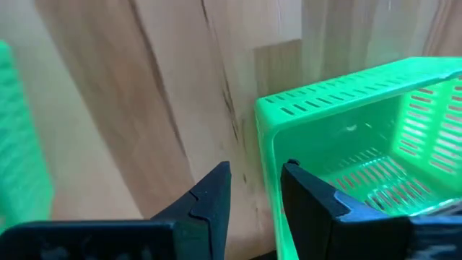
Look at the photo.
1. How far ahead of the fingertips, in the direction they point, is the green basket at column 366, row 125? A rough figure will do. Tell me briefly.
8 cm along the approach axis.
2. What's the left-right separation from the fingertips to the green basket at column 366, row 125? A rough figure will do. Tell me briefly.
It comes to 10 cm right.
